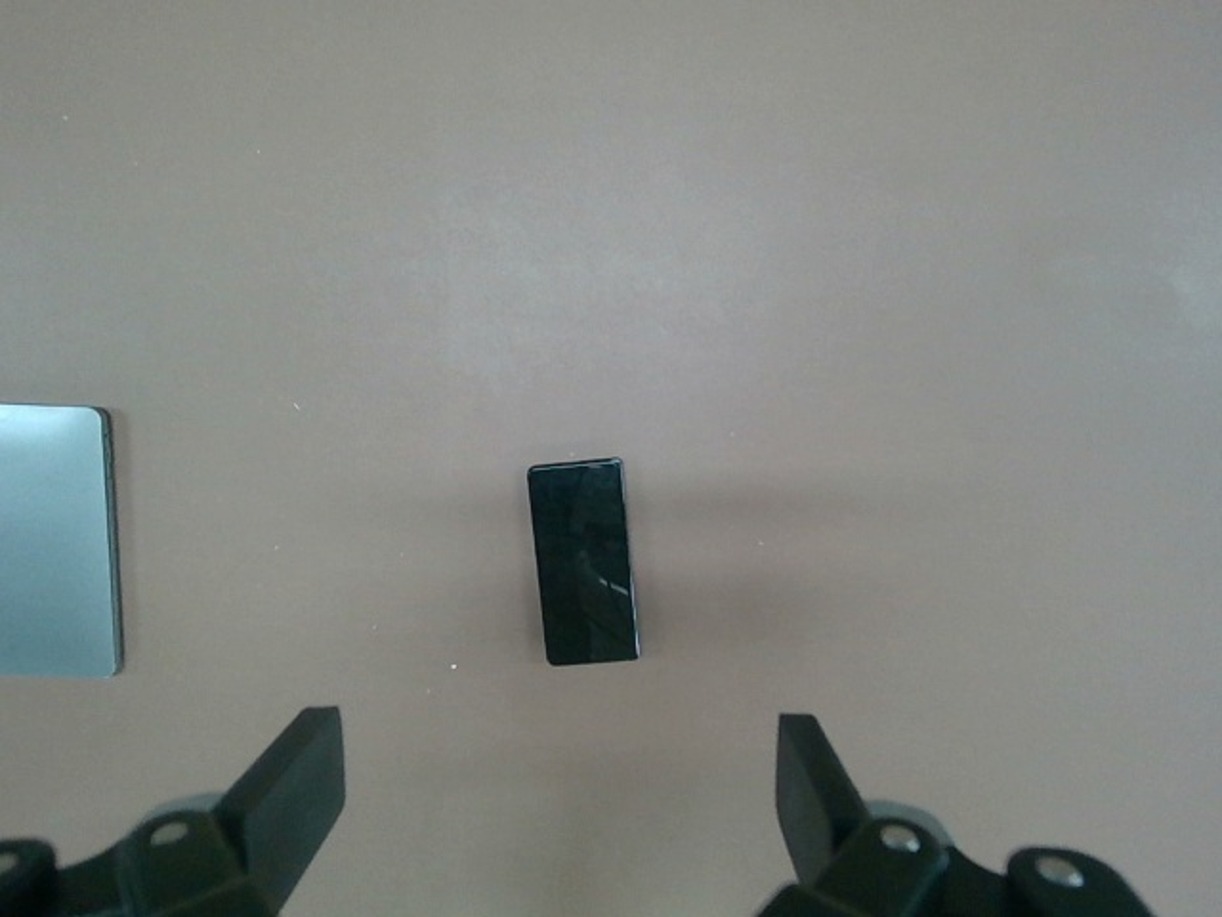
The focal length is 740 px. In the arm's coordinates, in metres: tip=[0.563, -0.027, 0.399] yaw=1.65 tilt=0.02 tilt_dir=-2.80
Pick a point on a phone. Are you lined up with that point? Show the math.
Phone: pixel (579, 516)
Going straight down, the gripper lands at: (599, 490)
Offset right in the image ≈ -0.016 m
Offset up in the image ≈ -0.020 m
Image right, in the arm's axes = (cos(yaw), sin(yaw)) = (cos(1.65), sin(1.65)) = (-0.079, 0.997)
Image up, in the arm's axes = (-sin(yaw), cos(yaw)) = (-0.997, -0.079)
Move = offset right * image right + offset up * image up = -0.016 * (-0.079, 0.997) + (-0.020) * (-0.997, -0.079) = (0.021, -0.014) m
Target = tip + move = (0.563, -0.027) + (0.021, -0.014) = (0.584, -0.041) m
Distance to move = sqrt(0.021^2 + (-0.014)^2) = 0.025 m
Lined up (within 0.02 m)? 0.025 >= 0.02, so no
